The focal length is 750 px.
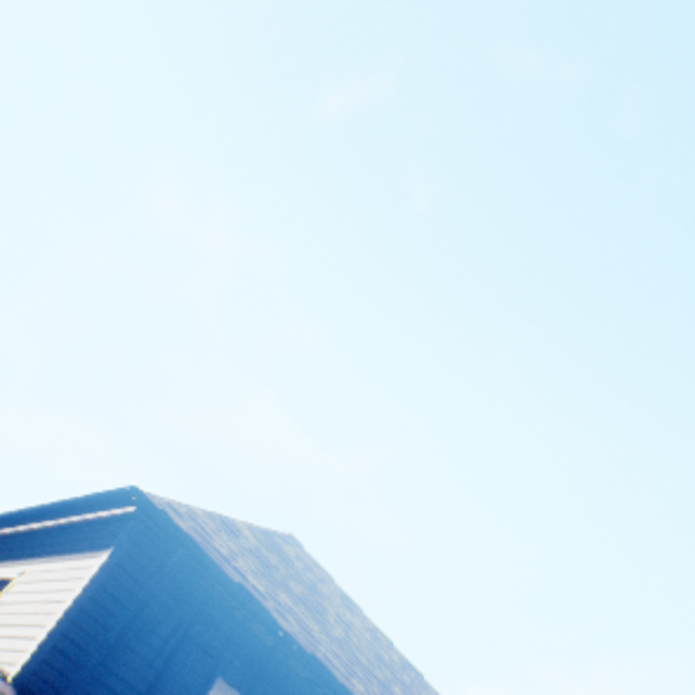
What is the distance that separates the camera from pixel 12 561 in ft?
35.2

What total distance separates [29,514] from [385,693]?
265 inches

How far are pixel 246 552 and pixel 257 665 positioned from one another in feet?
6.78

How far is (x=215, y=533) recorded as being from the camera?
10663 mm

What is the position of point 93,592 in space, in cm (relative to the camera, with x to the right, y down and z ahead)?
(-293, 291, 854)

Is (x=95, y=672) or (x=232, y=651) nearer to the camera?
(x=95, y=672)

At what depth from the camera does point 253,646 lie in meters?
9.84

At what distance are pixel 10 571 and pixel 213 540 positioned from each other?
9.50 ft

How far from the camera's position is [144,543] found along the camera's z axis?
30.1ft

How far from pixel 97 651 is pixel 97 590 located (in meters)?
0.70

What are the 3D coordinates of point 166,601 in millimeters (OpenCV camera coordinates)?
(-2263, 3258, 9147)

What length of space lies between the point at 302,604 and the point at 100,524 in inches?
162

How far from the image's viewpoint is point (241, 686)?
31.3ft

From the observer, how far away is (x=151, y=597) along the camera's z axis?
29.6 ft

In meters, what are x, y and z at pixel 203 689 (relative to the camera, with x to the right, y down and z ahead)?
(-1.84, 4.43, 9.12)

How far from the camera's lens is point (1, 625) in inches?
357

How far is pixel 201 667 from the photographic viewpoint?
9182mm

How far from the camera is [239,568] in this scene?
10261 millimetres

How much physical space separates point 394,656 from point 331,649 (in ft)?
22.0
